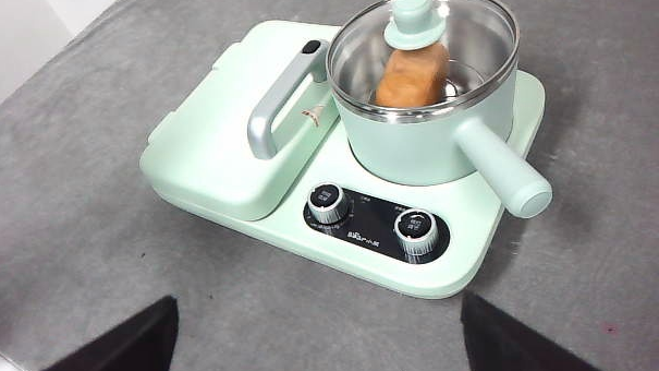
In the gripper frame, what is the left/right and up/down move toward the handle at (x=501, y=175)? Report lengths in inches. 4.9 inches right; 1.5 inches down
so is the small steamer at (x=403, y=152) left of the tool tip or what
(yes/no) no
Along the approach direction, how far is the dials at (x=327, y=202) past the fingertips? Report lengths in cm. 28.7 centimeters
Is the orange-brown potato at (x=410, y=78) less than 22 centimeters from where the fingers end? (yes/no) no
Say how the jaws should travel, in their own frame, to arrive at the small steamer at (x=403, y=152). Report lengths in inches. 2.7 inches right; 1.6 inches down; 11.0 inches forward
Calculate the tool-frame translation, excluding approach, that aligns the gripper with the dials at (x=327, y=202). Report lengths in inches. 0.3 inches right; 3.5 inches down
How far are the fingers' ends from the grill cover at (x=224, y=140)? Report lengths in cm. 38.4 centimeters
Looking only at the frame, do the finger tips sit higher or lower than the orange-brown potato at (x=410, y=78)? lower
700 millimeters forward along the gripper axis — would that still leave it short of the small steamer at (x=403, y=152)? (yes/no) no
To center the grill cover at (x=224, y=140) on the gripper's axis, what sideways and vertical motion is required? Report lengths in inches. 3.7 inches left; 2.2 inches down
